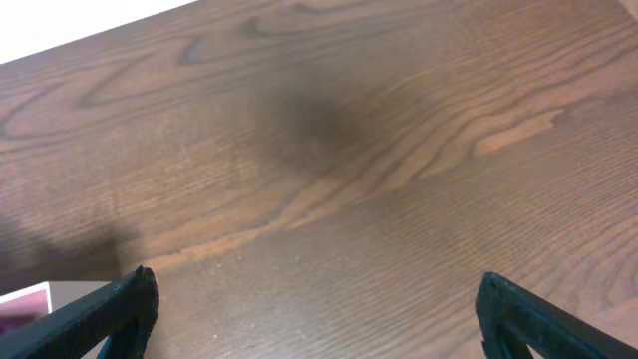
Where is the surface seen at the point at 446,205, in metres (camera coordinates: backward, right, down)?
(-0.340, 0.137, 0.029)

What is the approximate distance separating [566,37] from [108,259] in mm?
598

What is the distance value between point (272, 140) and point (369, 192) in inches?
4.93

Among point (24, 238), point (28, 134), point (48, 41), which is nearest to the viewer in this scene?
point (24, 238)

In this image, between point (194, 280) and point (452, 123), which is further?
point (452, 123)

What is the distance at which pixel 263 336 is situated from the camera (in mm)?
308

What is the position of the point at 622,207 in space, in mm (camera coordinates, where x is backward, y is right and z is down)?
(-331, 317, 31)

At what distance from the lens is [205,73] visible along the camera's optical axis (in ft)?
1.339

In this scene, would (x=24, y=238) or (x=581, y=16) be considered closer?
(x=24, y=238)

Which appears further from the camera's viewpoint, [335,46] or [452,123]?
[335,46]

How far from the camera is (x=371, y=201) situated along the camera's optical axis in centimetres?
34.5

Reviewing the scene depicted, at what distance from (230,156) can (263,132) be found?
0.153 ft

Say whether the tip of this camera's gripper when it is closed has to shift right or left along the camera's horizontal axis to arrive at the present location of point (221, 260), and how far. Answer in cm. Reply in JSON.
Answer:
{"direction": "left", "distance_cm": 9.7}

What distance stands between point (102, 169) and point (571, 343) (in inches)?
17.01

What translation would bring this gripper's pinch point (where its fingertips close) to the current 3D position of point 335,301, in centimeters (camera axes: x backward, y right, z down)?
(-22.0, 1.9, 8.5)

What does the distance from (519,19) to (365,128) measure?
257 mm

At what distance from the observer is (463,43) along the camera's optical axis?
40.6 centimetres

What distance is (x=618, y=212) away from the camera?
33.0 cm

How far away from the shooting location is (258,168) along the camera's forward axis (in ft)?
1.192

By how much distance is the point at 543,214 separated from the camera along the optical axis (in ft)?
1.090

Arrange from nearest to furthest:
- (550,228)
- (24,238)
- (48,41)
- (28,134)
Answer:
(550,228), (24,238), (28,134), (48,41)

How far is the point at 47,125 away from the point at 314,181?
1.112ft

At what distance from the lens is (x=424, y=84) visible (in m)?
0.389

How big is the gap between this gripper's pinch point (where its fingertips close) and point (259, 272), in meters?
0.247

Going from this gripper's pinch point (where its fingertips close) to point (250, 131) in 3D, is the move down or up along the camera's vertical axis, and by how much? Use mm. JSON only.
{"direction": "up", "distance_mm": 90}

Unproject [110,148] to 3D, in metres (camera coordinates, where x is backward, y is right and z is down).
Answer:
(-0.381, -0.244, -0.036)

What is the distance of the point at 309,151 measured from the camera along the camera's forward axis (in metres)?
0.367
